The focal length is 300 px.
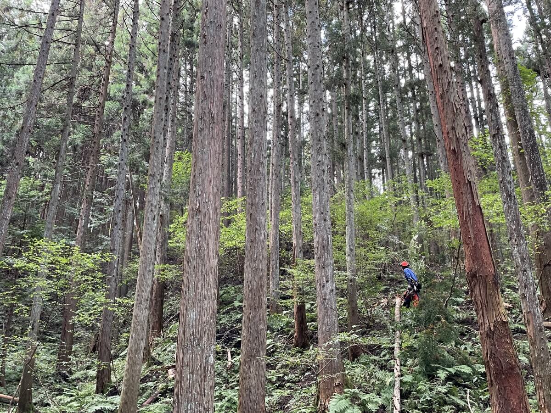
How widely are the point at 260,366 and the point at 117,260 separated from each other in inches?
243

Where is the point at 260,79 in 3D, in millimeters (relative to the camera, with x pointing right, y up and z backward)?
(-328, 2720, -6449)

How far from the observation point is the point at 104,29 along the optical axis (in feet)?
46.0

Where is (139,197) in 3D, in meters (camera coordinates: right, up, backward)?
(-11.36, 0.75, -25.22)

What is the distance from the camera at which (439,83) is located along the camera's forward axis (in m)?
3.57

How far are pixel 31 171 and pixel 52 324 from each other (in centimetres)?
883

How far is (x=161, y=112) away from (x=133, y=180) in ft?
33.6

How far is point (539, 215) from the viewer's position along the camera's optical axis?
24.6 feet

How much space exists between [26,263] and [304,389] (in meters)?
7.51

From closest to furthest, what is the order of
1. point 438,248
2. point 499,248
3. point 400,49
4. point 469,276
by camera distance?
point 469,276 → point 499,248 → point 438,248 → point 400,49

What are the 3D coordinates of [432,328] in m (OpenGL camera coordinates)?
(3.27, -2.55, -6.30)

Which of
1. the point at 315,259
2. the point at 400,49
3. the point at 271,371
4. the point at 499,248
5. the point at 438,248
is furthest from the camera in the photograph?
the point at 400,49

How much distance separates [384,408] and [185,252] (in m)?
4.63

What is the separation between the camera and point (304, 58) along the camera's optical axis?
73.5 feet

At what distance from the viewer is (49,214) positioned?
30.6ft

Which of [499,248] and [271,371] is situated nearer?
[271,371]

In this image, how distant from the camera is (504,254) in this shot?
11570 mm

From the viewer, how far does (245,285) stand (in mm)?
5797

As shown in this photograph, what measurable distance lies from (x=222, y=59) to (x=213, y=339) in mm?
3998

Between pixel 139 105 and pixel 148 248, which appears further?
pixel 139 105

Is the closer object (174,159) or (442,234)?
(442,234)

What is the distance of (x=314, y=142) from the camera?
6.87 meters

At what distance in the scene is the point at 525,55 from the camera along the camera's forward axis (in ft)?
55.6
